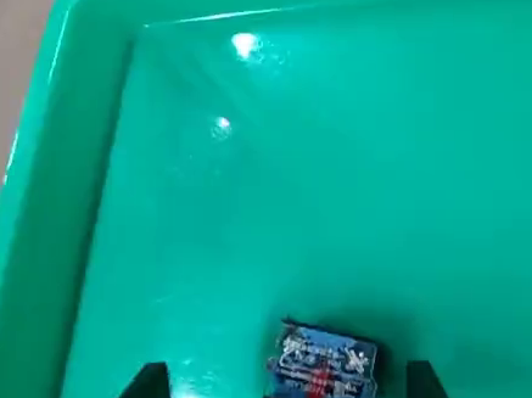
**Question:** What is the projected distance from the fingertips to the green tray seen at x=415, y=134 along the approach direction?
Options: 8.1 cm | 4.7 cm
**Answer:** 4.7 cm

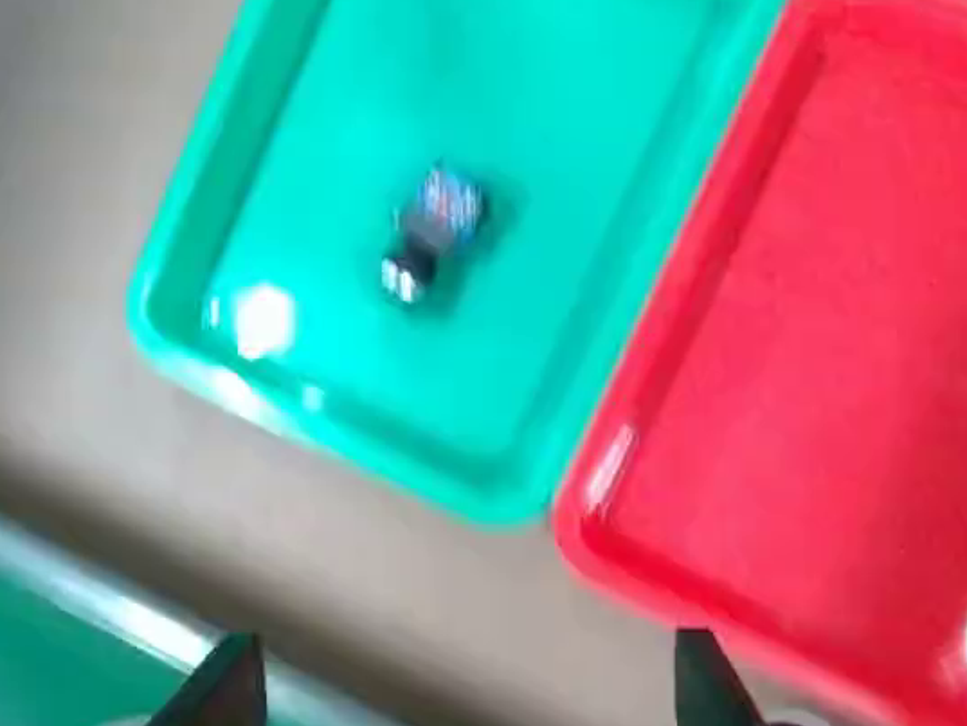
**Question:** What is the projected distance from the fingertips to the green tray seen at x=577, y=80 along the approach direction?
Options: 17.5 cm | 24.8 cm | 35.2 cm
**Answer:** 24.8 cm

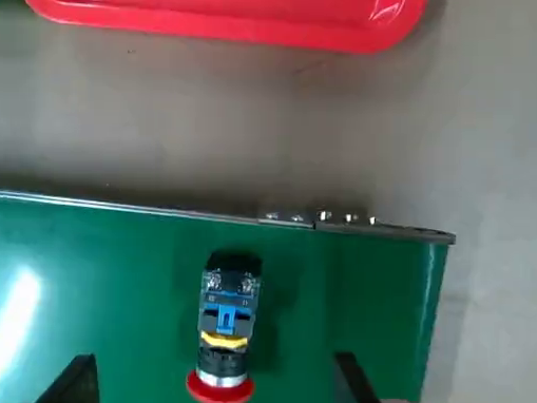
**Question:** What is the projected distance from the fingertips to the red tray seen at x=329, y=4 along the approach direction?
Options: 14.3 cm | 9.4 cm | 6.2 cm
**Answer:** 14.3 cm

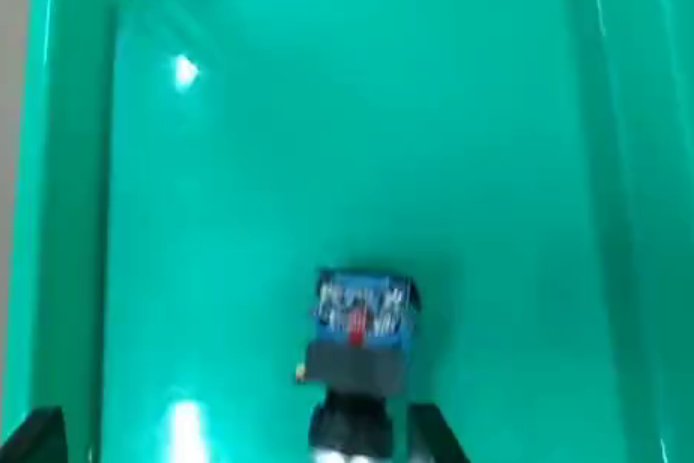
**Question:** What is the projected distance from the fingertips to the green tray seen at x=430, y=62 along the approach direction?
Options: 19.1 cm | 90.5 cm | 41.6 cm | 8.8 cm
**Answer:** 8.8 cm

